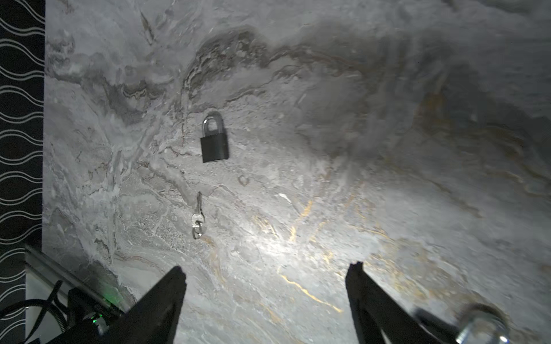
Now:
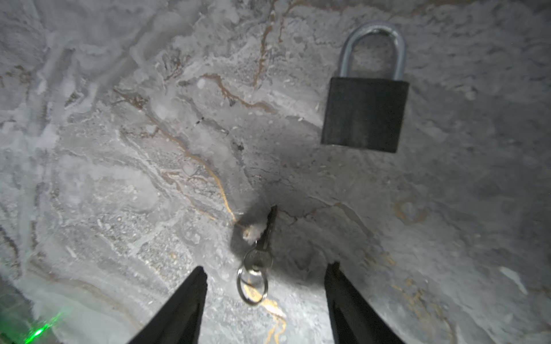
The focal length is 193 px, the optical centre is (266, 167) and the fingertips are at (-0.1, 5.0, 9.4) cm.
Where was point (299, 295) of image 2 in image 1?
[217, 231]
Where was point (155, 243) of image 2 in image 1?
[161, 226]
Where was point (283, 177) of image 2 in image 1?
[200, 180]
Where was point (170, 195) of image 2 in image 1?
[163, 201]
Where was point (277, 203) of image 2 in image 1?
[200, 191]
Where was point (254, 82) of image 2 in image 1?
[182, 145]
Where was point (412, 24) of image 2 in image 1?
[224, 110]
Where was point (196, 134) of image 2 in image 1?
[167, 172]
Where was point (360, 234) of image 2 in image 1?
[230, 195]
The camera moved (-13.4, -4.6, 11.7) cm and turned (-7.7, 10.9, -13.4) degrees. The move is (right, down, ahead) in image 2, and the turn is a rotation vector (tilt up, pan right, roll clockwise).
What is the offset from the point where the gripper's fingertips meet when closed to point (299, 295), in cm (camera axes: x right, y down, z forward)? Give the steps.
In image 1: (217, 231)
Lens distortion: small
With the camera's turn undone = (217, 231) rotated by (7.7, -10.9, 13.4) degrees = (166, 189)
Parallax in x = 166 - 299 = -133 px
Pixels from centre = 166 - 266 = -100 px
Depth = (focal length * move right - pixels from centre * move ahead) / parallax = (193 * (-13.4) - (-100) * 11.7) / (-133) = (-2586.2 - (-1170)) / (-133) = -1416.2 / (-133) = 10.6 cm
Right of the camera ≈ 1.8 cm
Down from the camera ≈ 6.6 cm
From the fingertips = (right, down, depth) - fingertips = (1.8, 6.6, 10.6) - (-0.1, 5.0, 9.4) = (1.9, 1.6, 1.2) cm
Between the fingers? no
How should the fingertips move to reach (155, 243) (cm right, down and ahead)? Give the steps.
In image 1: (161, 226)
Lens distortion: small
With the camera's turn undone = (161, 226) rotated by (7.7, -10.9, 13.4) degrees = (101, 172)
Parallax in y = 172 - 243 = -71 px
Pixels from centre = 172 - 167 = 5 px
Depth = (focal length * move down - pixels from centre * move ahead) / parallax = (193 * (-4.6) - 5 * 11.7) / (-71) = (-887.8 - 58.5) / (-71) = -946.3 / (-71) = 13.3 cm
Right of the camera ≈ -7.6 cm
Down from the camera ≈ 4.9 cm
From the fingertips = (right, down, depth) - fingertips = (-7.6, 4.9, 13.3) - (-0.1, 5.0, 9.4) = (-7.5, -0.1, 3.9) cm
Between the fingers? no
